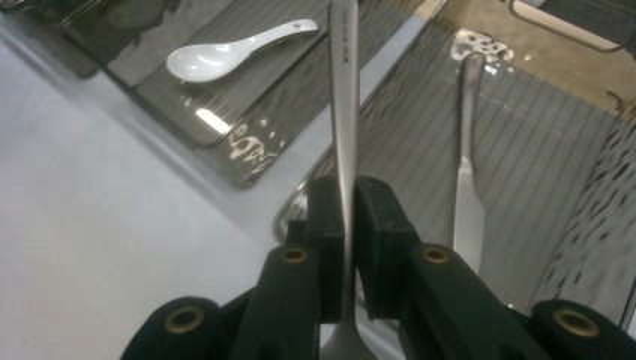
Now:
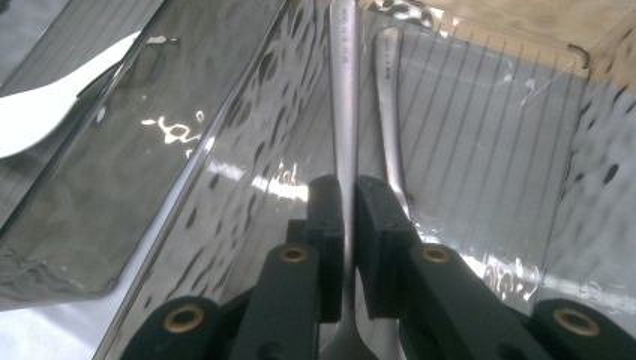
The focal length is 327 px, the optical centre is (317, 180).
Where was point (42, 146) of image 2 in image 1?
[213, 82]
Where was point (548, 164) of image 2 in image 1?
[577, 169]
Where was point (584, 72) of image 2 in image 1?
[616, 112]
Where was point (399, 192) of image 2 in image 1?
[467, 164]
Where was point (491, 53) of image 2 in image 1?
[548, 86]
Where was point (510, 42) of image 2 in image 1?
[563, 82]
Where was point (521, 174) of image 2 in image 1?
[556, 171]
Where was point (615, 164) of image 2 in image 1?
[627, 166]
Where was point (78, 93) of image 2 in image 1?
[251, 51]
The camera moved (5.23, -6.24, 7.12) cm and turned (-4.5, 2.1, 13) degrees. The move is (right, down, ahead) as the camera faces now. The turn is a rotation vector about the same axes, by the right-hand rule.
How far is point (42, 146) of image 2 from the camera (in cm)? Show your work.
Same point in image 1: (213, 82)
Lens distortion: small
Corrected for the turn = (213, 82) rotated by (4.5, -2.1, -13) degrees = (174, 81)
Shift in x = 174 - 42 = 132 px
Pixels from centre = 174 - 317 = -143 px
Depth = (focal length * move right - pixels from centre * move ahead) / shift = (327 * 5.23 - (-143) * 7.12) / 132 = (1710.21 - (-1018.16)) / 132 = 2728.37 / 132 = 20.7 cm
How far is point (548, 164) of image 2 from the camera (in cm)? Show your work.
Same point in image 1: (577, 169)
Lens distortion: small
Corrected for the turn = (577, 169) rotated by (4.5, -2.1, -13) degrees = (549, 88)
Shift in y = 88 - 164 = -76 px
Pixels from centre = 88 - 180 = -92 px
Depth = (focal length * move down - pixels from centre * move ahead) / shift = (327 * (-6.24) - (-92) * 7.12) / (-76) = (-2040.48 - (-655.04)) / (-76) = -1385.44 / (-76) = 18.2 cm
